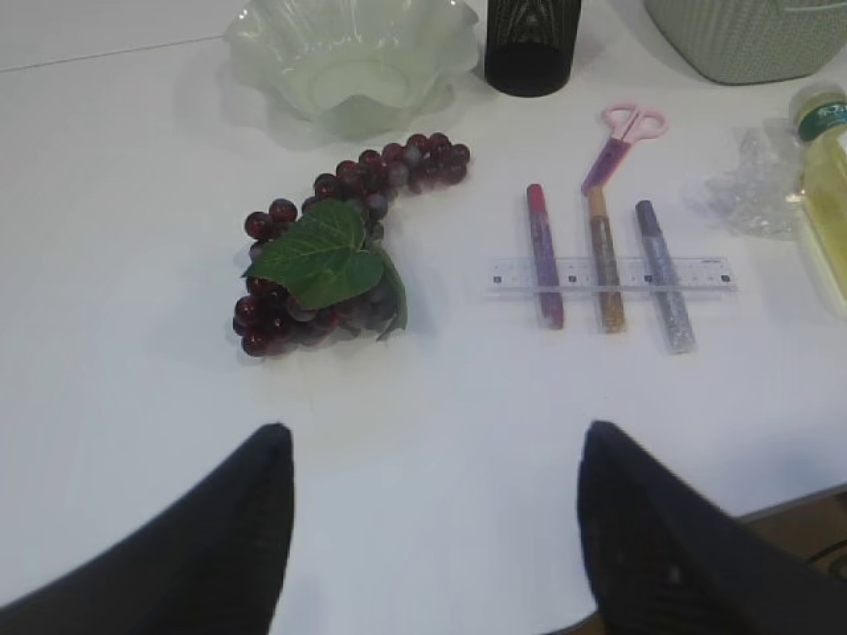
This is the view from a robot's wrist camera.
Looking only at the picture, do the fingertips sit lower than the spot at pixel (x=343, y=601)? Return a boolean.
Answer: False.
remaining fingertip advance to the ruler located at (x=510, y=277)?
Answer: Roughly 31.9 cm ahead of the tips.
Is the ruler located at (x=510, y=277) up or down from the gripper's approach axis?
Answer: It's down.
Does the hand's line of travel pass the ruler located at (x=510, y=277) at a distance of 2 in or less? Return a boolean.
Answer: False
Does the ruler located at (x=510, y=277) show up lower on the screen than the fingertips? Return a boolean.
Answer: False.
